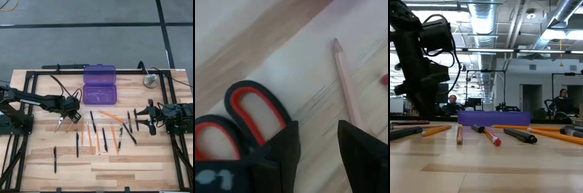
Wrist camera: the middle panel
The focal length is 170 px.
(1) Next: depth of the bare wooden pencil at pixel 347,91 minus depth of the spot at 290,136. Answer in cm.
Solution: Approx. 4.8cm
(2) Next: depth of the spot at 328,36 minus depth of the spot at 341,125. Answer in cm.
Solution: Approx. 3.4cm
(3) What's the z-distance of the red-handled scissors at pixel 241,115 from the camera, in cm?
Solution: Approx. 12.4cm
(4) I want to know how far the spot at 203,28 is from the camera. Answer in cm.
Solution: Approx. 13.3cm
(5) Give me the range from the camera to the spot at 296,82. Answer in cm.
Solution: Approx. 13.1cm
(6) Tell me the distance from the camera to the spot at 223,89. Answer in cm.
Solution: Approx. 13.2cm
